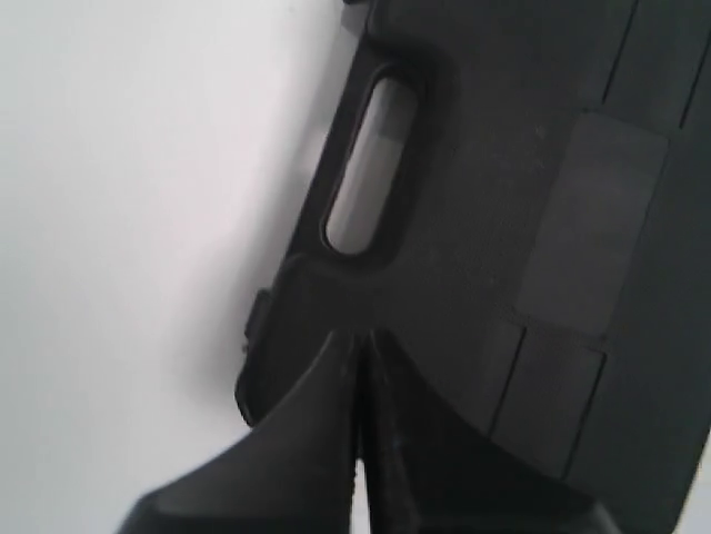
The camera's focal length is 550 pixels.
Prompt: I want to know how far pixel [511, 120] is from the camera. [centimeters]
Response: 25.5 centimeters

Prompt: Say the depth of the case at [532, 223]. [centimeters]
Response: 25.4 centimeters

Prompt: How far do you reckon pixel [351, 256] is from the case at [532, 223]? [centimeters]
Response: 8.5 centimeters

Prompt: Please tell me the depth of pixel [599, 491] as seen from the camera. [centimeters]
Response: 25.0 centimeters

